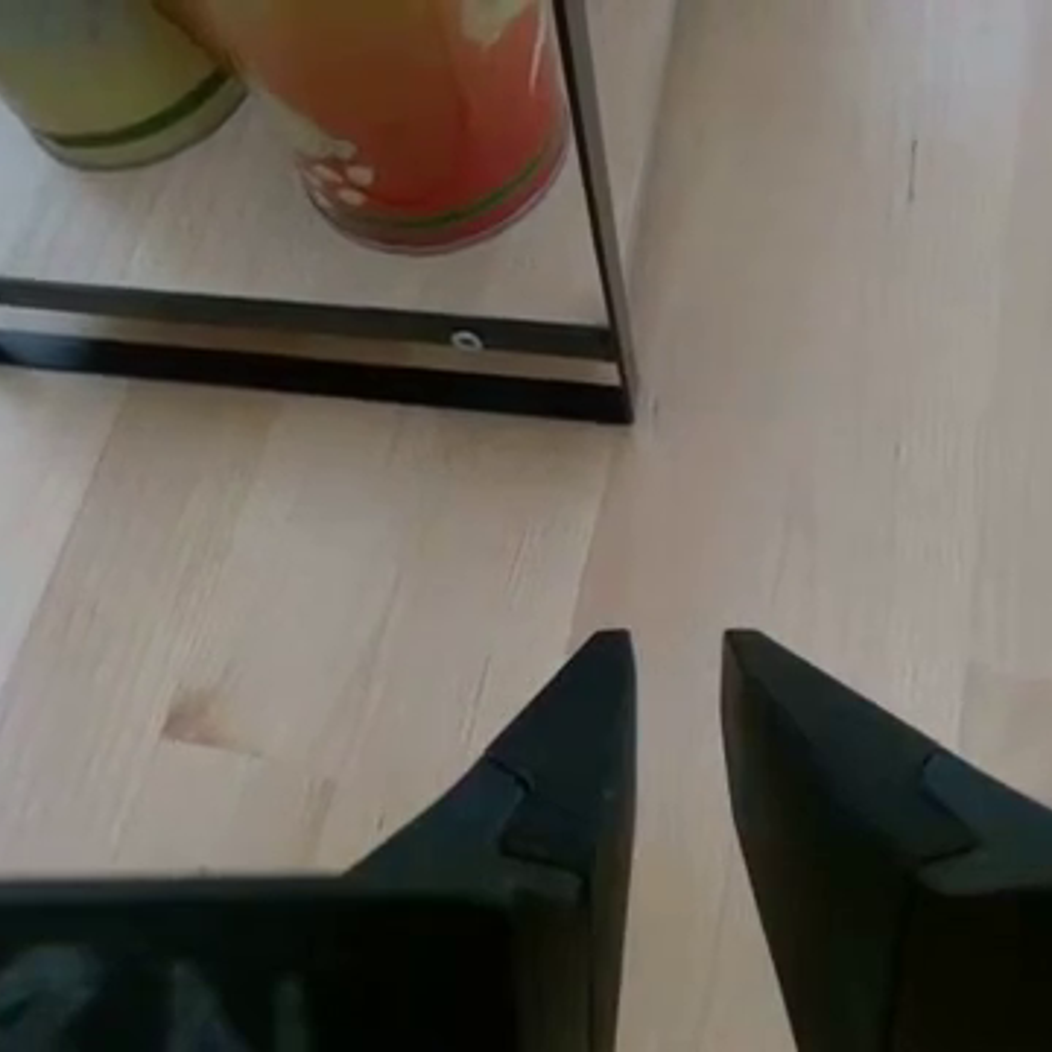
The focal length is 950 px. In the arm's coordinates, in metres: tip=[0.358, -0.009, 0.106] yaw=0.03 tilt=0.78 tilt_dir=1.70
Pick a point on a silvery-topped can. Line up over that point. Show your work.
Silvery-topped can: pixel (100, 71)
Spot straight below the gripper: (693, 807)
Offset right in the image ≈ -0.129 m
Offset up in the image ≈ 0.153 m
Image right, in the arm's axes = (cos(yaw), sin(yaw)) = (cos(0.03), sin(0.03)) = (1.000, 0.030)
Image up, in the arm's axes = (-sin(yaw), cos(yaw)) = (-0.030, 1.000)
Move = offset right × image right + offset up × image up = -0.129 × (1.000, 0.030) + 0.153 × (-0.030, 1.000) = (-0.134, 0.149) m
Target = tip + move = (0.358, -0.009) + (-0.134, 0.149) = (0.224, 0.140) m
Length of the move = √((-0.134)² + 0.149²) = 0.200 m
Lined up to begin with (within 0.02 m)? 0.200 ≥ 0.02, so no
